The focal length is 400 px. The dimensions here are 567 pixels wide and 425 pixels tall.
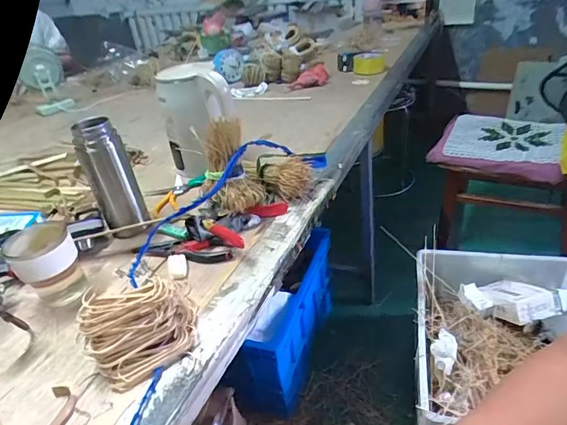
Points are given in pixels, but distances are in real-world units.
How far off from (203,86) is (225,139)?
0.153m

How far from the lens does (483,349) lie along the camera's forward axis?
37.21 inches

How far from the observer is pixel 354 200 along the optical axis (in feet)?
4.236

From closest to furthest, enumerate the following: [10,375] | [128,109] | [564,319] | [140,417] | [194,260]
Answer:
[140,417] → [10,375] → [194,260] → [564,319] → [128,109]

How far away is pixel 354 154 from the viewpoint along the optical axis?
1116 millimetres

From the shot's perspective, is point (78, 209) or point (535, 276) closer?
point (78, 209)

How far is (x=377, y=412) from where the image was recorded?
1.090 meters

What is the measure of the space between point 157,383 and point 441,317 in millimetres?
785

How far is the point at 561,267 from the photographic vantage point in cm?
110.6

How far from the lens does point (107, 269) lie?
65.5 cm

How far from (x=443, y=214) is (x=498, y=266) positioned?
0.505 m

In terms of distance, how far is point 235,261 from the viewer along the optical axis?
0.635m

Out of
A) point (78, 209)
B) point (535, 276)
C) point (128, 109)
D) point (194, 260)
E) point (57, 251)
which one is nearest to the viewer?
point (57, 251)

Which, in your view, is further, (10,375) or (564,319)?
(564,319)

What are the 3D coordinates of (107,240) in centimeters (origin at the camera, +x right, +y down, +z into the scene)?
(-31.7, 5.0, 72.2)

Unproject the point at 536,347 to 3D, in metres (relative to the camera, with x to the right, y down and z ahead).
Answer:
(0.589, 0.313, 0.931)

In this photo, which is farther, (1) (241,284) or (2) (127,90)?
(2) (127,90)

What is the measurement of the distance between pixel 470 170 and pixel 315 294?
71.1cm

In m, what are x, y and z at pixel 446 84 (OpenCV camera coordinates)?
(1.072, -0.843, 2.624)

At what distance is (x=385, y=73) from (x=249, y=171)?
101.0cm

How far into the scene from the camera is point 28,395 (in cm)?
48.4

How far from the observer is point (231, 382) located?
1.008 meters

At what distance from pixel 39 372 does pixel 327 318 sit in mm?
894
